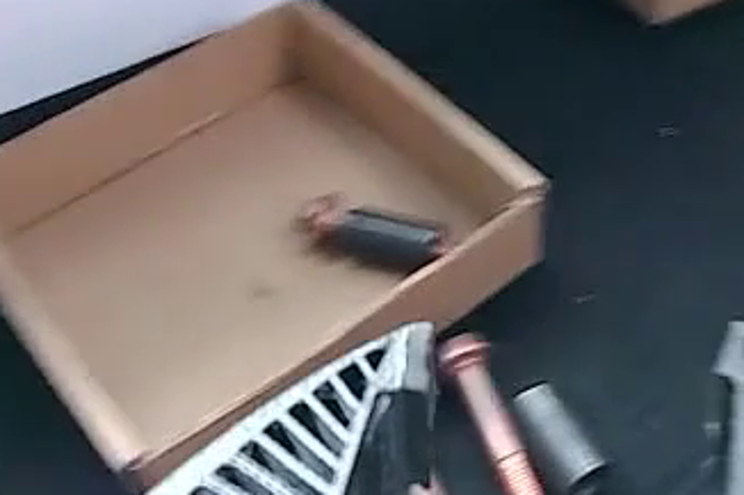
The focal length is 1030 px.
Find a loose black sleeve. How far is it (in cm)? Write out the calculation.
Position in the image: (560, 436)
Edge pixels: (534, 456), (583, 427)
Size in pixels = sqrt((583 - 534)**2 + (456 - 427)**2) = 57 px
True size ~ 1.8 cm
Depth = focal length * true size / size in pixels = 1030 * 1.8 / 57 = 32.5 cm
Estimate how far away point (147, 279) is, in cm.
36.9
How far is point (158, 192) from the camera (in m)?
0.396
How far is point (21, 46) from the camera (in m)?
0.427
